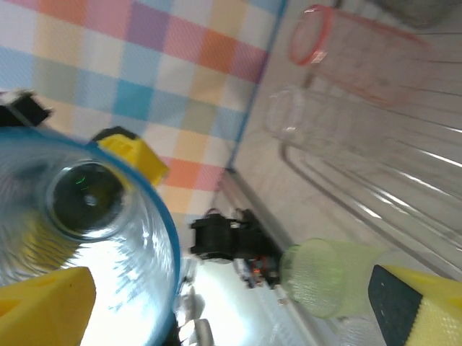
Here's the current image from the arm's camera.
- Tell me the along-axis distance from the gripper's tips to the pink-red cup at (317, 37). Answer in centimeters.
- 24.2 cm in the pointing direction.
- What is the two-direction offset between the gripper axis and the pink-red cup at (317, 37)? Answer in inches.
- Go 3.4 in right and 2.8 in up.
